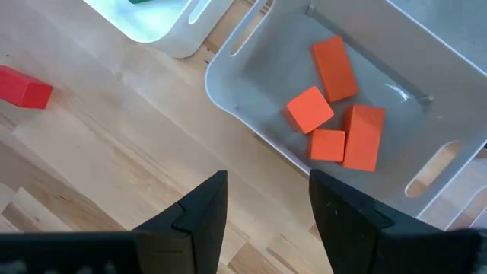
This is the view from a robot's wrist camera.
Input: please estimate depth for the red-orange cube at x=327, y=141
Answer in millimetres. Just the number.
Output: 231
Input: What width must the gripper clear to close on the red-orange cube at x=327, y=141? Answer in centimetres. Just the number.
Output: 3
